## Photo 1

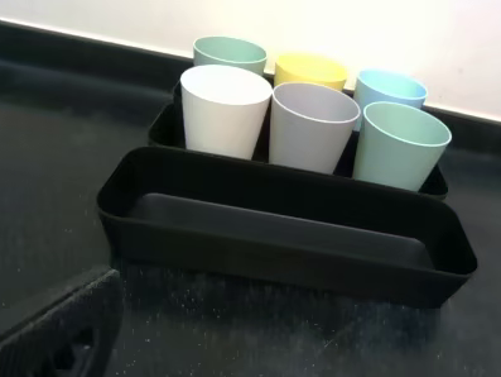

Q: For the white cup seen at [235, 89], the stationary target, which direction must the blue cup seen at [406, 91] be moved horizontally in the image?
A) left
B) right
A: A
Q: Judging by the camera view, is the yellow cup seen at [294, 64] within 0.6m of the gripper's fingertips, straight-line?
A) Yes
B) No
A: A
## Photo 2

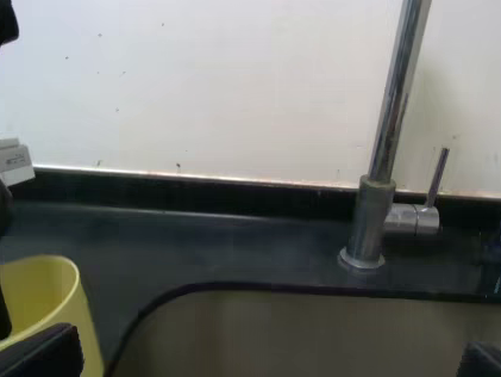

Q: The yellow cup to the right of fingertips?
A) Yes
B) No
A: B
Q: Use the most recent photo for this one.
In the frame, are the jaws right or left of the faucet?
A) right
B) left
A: B
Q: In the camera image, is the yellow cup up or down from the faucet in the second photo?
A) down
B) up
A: A
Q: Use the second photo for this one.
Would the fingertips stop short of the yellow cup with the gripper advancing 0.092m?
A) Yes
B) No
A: A
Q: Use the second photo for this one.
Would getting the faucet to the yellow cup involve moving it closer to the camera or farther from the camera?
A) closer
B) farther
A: A
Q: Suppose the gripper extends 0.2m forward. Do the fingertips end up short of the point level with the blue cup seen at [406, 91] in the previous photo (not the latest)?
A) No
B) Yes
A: B
